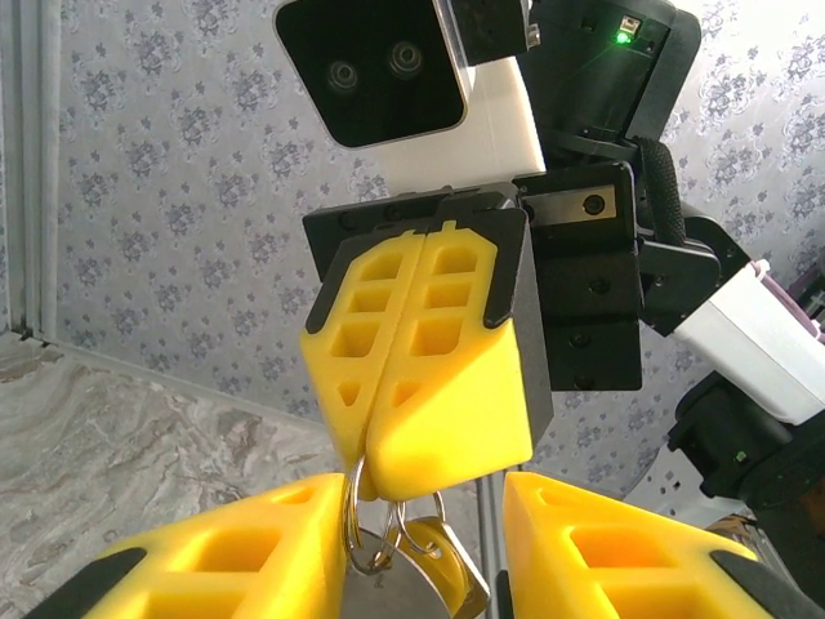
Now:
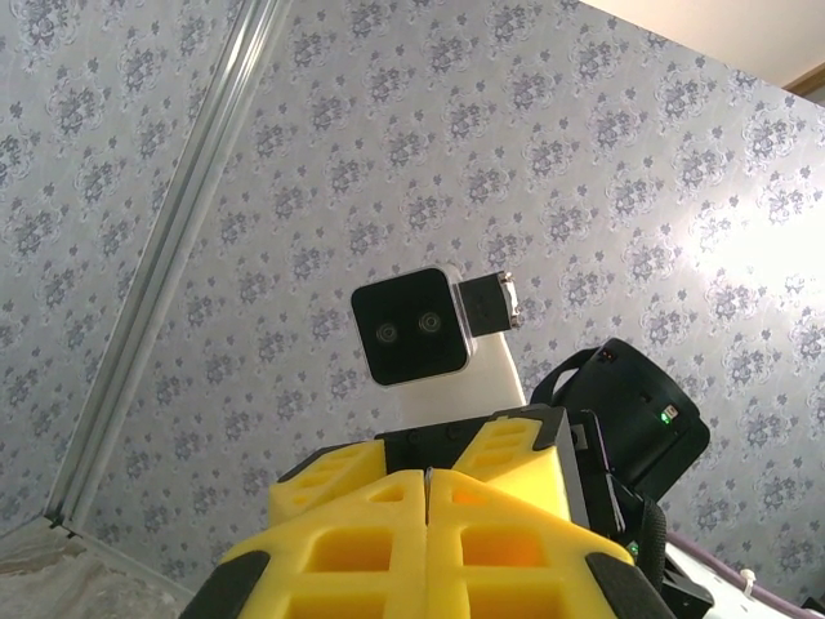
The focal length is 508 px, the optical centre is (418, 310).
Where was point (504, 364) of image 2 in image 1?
moved
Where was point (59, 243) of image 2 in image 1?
out of view
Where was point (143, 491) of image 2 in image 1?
[104, 297]
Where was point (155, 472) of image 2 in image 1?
[109, 277]
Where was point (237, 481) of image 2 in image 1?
[197, 276]
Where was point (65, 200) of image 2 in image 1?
out of view
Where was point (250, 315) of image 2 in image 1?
[161, 89]
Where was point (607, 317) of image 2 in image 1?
hidden
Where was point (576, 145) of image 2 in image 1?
out of view
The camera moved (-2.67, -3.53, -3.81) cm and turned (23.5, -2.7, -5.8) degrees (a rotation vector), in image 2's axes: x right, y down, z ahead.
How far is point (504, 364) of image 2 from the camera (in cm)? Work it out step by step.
In image 1: it moved, so can't triangulate
Estimated depth: about 20.1 cm
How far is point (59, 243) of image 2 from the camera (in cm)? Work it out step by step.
In image 1: out of view, so can't triangulate
Estimated depth: about 54.3 cm
